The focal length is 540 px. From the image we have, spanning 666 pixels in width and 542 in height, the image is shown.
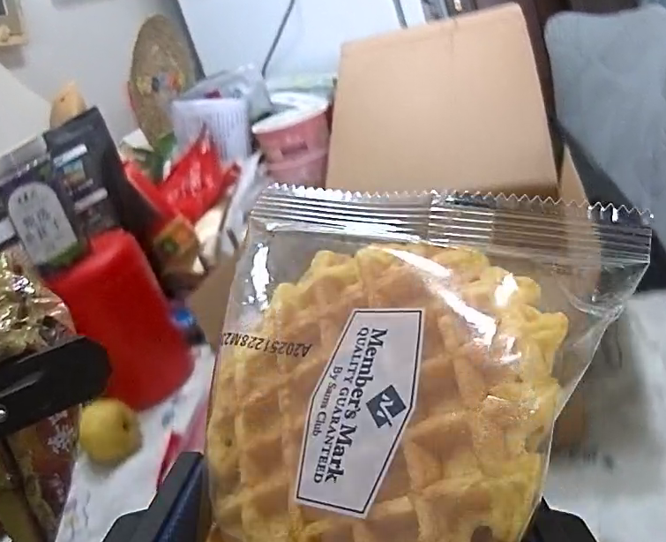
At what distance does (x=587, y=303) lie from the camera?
9.8 cm

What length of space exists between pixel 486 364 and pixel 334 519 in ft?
0.126

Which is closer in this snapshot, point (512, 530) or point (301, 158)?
point (512, 530)

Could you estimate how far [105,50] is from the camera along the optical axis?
93.2cm

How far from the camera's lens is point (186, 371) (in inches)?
20.13

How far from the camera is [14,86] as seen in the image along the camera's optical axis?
0.657 meters

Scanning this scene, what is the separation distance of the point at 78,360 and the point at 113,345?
340 mm

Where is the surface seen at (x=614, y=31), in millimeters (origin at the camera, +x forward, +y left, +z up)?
(743, -453, 403)

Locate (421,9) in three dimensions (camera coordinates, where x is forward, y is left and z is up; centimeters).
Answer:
(105.0, -18.1, 55.9)

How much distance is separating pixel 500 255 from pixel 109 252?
16.27 inches

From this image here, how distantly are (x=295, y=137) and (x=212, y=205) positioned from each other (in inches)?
5.88

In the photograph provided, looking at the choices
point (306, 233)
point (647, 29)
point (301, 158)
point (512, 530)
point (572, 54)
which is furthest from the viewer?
point (572, 54)

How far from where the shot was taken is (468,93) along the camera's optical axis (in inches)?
20.83

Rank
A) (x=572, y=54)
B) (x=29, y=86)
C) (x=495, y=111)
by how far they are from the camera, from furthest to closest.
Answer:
1. (x=572, y=54)
2. (x=29, y=86)
3. (x=495, y=111)

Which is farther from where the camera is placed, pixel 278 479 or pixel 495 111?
pixel 495 111

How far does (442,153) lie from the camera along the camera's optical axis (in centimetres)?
51.5

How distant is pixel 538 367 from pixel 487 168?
0.430 m

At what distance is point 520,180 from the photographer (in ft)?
1.539

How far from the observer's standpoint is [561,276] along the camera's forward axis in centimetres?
10.1

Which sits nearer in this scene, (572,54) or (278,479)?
(278,479)

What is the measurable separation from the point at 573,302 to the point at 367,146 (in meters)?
0.477

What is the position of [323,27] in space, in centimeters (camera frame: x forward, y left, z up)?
(108.0, 2.3, 52.0)

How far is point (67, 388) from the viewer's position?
140 mm
